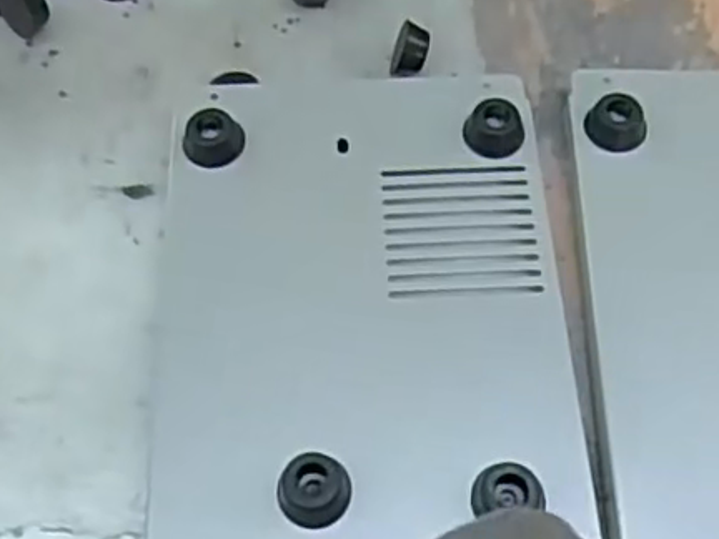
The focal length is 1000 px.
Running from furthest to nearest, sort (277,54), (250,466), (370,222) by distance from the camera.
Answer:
1. (277,54)
2. (370,222)
3. (250,466)

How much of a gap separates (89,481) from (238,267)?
0.098 m

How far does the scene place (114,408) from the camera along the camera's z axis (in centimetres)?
38.3

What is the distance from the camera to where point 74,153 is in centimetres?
43.8

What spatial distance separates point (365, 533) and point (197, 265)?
0.413 ft

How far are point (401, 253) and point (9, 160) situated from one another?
0.182 m

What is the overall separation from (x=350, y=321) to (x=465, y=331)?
0.044 metres

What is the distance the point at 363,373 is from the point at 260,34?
0.180 meters

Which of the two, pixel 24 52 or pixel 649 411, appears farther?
pixel 24 52

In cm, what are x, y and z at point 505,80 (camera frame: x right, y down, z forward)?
(6.4, -8.3, 43.3)

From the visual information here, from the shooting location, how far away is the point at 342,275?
15.41 inches

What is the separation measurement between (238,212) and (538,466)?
0.155 meters

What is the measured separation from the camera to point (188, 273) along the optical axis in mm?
401

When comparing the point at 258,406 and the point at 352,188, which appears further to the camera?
the point at 352,188

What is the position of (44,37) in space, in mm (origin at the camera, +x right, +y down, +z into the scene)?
(-149, -110, 466)

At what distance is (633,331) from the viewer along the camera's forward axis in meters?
0.379

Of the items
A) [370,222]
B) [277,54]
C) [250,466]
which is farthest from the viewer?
[277,54]

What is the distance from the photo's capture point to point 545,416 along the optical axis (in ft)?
1.198

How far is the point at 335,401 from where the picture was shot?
37.1 centimetres

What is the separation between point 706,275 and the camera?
1.282 feet

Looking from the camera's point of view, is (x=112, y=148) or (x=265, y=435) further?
(x=112, y=148)

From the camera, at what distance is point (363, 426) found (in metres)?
0.366

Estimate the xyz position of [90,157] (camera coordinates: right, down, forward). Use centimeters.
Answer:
(-11.9, -5.0, 43.8)
